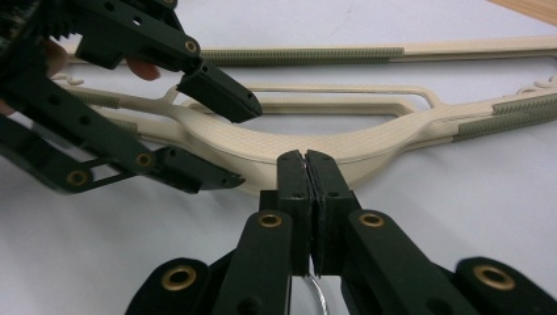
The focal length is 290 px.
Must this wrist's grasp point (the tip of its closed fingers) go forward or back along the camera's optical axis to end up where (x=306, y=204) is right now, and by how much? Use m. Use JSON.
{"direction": "back", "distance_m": 0.040}

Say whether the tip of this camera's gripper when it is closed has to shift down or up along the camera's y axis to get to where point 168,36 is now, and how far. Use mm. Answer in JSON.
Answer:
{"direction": "up", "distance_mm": 60}

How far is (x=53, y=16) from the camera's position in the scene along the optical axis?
0.104 metres

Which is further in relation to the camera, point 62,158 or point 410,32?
point 410,32

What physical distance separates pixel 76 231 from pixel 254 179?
0.107 m

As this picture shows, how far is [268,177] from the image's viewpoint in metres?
0.124

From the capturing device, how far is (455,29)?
0.783 ft

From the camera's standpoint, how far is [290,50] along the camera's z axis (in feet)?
0.727

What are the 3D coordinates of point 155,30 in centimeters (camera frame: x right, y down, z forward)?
(-5.2, -5.4, 12.1)

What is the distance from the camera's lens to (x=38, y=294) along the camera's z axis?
13.9 centimetres

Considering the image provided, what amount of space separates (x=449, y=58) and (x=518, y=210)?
12.3cm

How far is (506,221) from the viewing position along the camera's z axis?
15.0cm

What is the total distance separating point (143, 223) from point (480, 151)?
20.3 cm

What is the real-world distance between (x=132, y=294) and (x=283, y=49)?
19.2 cm

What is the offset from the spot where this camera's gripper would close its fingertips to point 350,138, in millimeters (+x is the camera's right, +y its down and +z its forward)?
(20, -14, 2)

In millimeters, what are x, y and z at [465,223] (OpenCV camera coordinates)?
(99, 35, 150)

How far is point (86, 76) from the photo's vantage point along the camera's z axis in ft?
0.737

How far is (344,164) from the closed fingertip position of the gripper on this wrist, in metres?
0.020

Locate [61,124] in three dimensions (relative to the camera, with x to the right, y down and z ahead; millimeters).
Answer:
(-70, -11, 91)

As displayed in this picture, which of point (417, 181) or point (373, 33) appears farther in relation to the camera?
point (373, 33)

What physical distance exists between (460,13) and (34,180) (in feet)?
1.149

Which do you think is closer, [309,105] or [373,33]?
[309,105]

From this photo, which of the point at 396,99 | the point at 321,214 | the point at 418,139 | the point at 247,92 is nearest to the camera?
the point at 321,214

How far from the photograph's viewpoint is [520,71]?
8.23 inches

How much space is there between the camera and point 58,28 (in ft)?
0.357

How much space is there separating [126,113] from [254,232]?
168mm

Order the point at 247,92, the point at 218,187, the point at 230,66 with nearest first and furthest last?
the point at 218,187
the point at 247,92
the point at 230,66
